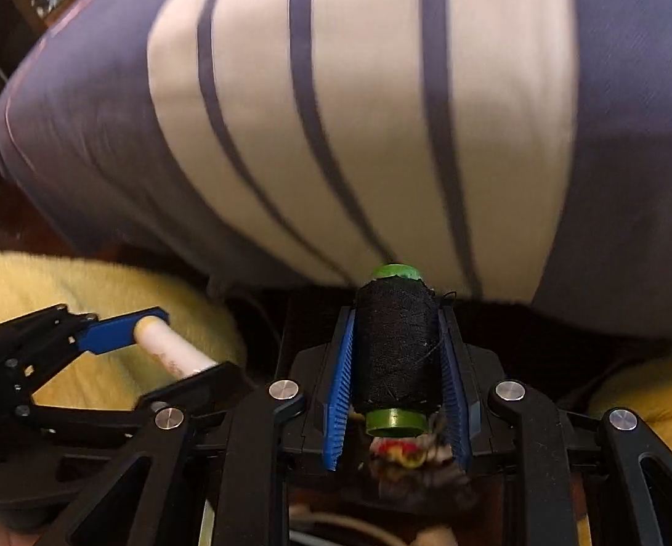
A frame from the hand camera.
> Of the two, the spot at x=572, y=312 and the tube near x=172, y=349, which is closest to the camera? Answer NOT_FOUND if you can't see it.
The tube near x=172, y=349
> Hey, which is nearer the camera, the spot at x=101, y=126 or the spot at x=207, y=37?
The spot at x=207, y=37
